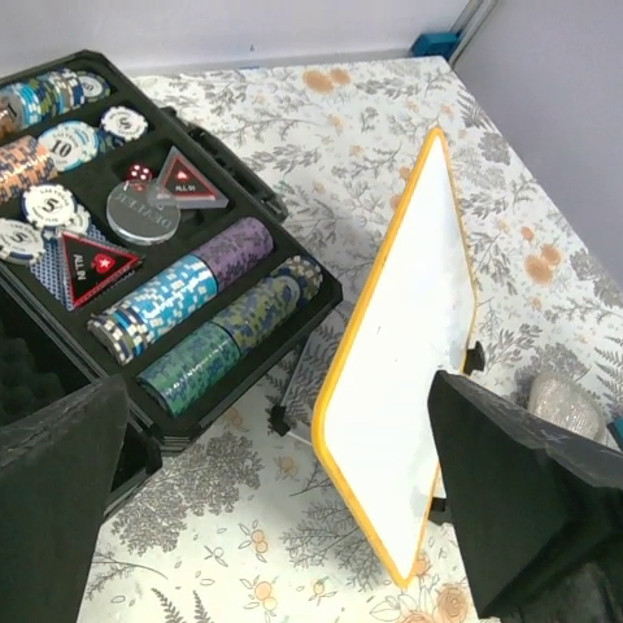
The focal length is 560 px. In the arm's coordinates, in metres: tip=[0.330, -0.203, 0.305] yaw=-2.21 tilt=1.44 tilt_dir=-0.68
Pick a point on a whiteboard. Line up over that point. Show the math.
Whiteboard: pixel (409, 327)
Going straight down, the gripper lands at: (140, 557)
Gap right in the picture ~ 0.151 m
Gap up in the picture ~ 0.141 m
Picture right, in the arm's axes = (cos(yaw), sin(yaw)) = (cos(-2.21), sin(-2.21)) = (-0.597, -0.803)
Picture up, in the arm's axes = (-sin(yaw), cos(yaw)) = (0.803, -0.597)
Move = gap right * picture right + gap up * picture up = 0.151 * (-0.597, -0.803) + 0.141 * (0.803, -0.597) = (0.023, -0.205) m
Target = tip + move = (0.330, -0.203) + (0.023, -0.205) = (0.353, -0.408) m
Distance to move = sqrt(0.023**2 + (-0.205)**2) = 0.206 m
Lined up already (within 0.02 m)? 0.206 >= 0.02, so no
